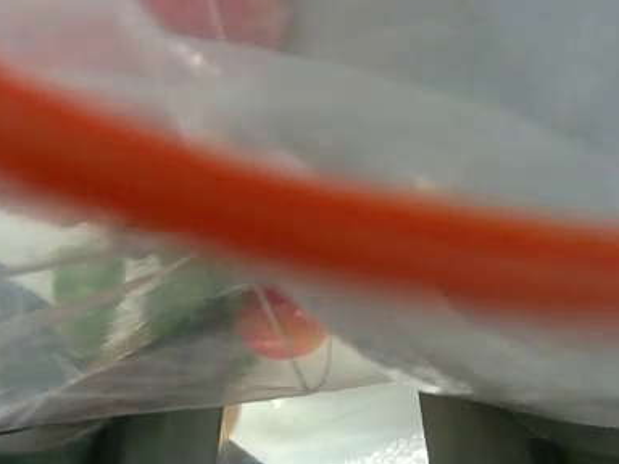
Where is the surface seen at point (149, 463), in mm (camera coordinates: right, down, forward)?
(-21, 30, 83)

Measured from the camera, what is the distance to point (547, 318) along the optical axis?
0.125 metres

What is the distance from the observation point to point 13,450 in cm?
5.9

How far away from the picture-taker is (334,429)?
0.664 ft

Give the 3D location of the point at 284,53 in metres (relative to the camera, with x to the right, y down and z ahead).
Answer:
(-0.006, -0.040, 0.143)

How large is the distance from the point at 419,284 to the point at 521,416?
5.1cm

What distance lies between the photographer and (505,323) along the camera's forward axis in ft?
0.418

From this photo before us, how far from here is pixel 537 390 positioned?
92 mm

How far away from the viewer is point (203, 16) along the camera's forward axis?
14.4cm

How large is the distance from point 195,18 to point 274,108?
2.8 centimetres

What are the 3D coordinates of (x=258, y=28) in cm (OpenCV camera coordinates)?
(-1.1, -4.6, 14.2)

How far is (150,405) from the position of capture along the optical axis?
0.086 meters

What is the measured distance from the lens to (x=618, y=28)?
0.344 feet

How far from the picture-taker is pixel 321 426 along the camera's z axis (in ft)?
0.675
